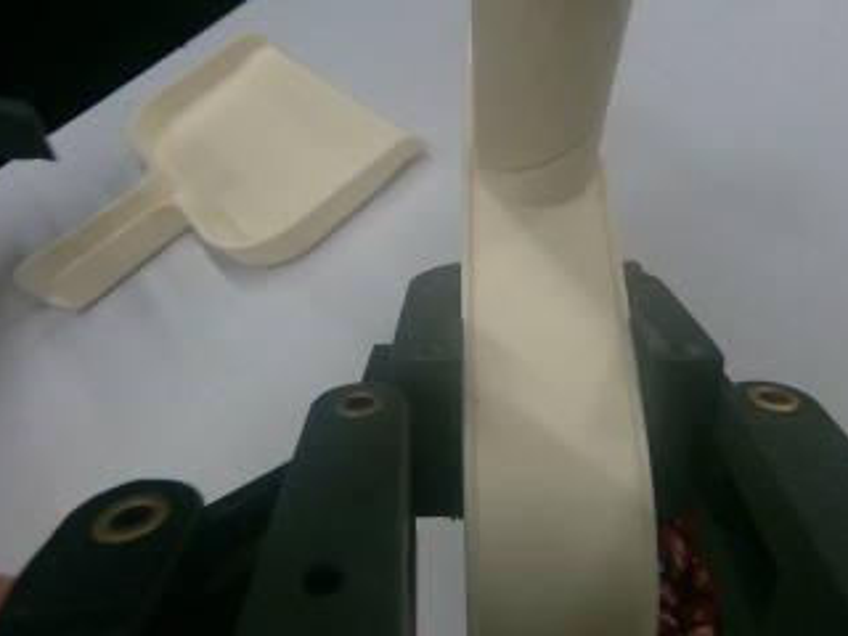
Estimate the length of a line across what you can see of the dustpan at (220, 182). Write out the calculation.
Physical span ≈ 17.2 cm
Endpoints: (75, 309), (329, 88)
Span in the image = √((329 - 75)² + (309 - 88)²) = 337 px
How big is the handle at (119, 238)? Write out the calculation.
Physical span ≈ 8.0 cm
Endpoints: (37, 297), (171, 202)
Span in the image = √((171 - 37)² + (297 - 202)²) = 164 px
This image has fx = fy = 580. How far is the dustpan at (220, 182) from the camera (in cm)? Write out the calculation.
Distance = focal length × physical span / span in the image = 580 × 17.2 / 337 = 29.6 cm
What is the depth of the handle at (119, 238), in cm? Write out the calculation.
Distance = focal length × physical span / span in the image = 580 × 8.0 / 164 = 28.3 cm
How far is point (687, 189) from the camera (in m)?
0.22
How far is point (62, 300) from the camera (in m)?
0.27
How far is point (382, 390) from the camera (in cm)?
7.7
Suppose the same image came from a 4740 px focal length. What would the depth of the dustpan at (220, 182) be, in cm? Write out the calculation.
Distance = focal length × physical span / span in the image = 4740 × 17.2 / 337 = 241.9 cm
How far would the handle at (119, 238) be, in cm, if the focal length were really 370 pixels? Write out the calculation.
Distance = focal length × physical span / span in the image = 370 × 8.0 / 164 = 18.0 cm
